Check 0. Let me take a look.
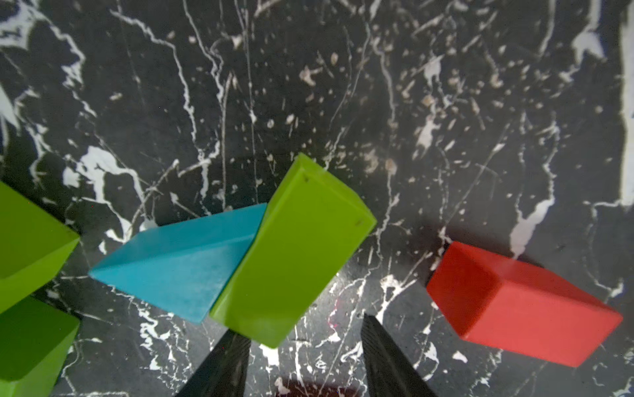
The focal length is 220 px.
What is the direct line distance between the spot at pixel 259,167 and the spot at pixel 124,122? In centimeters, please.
5.3 cm.
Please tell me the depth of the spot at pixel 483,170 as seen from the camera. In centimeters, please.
9.6 cm.
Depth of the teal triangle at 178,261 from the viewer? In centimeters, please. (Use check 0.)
7.0 cm.
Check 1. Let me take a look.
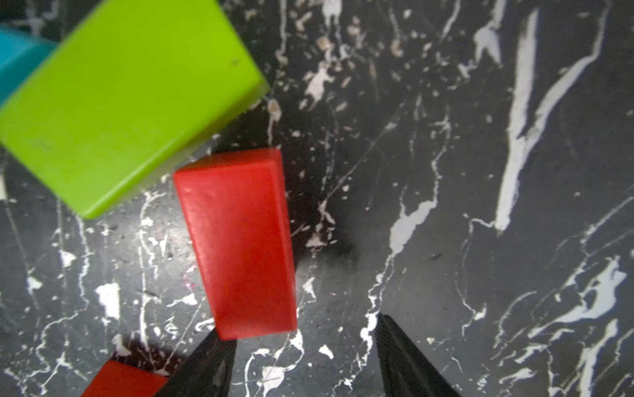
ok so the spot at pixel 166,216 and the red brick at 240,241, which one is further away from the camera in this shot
The spot at pixel 166,216.
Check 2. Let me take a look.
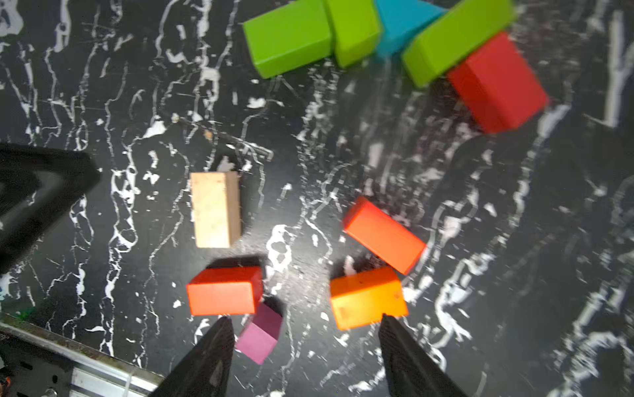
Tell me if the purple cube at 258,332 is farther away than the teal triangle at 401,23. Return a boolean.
True
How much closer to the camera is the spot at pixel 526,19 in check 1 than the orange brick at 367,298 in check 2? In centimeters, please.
10.4 cm.
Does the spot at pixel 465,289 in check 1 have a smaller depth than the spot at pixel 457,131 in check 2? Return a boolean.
True
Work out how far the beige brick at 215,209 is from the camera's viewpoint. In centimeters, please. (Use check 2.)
18.0 cm.
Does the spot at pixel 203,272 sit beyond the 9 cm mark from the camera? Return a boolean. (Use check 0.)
False
